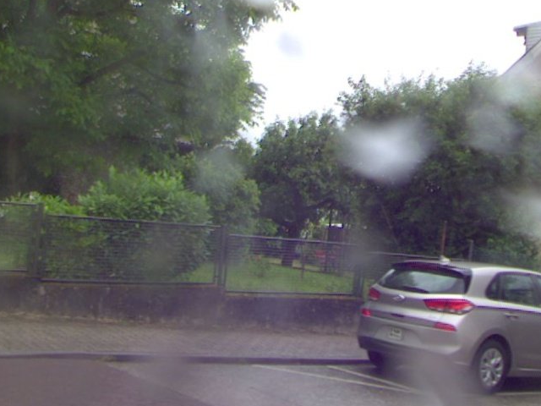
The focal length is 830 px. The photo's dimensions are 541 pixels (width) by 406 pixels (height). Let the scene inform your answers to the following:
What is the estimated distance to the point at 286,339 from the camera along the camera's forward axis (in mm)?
11078

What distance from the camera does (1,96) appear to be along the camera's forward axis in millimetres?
17737

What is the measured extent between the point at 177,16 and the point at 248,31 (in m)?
2.31

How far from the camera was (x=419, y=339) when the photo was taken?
935 cm

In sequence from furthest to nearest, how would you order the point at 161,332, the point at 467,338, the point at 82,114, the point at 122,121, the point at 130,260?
the point at 122,121 → the point at 82,114 → the point at 130,260 → the point at 161,332 → the point at 467,338

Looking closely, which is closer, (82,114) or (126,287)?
(126,287)

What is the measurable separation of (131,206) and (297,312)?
3.07m

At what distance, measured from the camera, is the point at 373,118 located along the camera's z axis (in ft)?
62.1

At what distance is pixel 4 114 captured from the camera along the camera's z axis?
61.2 feet

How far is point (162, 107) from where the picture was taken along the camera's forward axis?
21693mm

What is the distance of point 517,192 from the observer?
1742 centimetres

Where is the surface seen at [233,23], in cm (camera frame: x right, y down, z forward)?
(-74, -357, 1732)

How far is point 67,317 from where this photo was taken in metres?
10.0

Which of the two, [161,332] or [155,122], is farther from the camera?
[155,122]

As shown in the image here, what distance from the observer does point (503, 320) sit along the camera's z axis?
9.43m

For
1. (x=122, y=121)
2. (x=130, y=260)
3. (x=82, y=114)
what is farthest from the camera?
(x=122, y=121)

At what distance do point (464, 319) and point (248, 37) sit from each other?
11261 millimetres

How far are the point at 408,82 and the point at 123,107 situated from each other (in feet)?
20.7

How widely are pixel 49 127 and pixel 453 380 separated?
37.4 ft

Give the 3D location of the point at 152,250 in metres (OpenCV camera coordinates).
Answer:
(-1.55, 0.61, 11.13)

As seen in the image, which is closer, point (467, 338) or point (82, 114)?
point (467, 338)

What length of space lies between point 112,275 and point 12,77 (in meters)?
5.55

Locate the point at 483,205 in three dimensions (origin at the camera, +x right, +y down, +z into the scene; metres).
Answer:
(4.67, 0.05, 18.07)
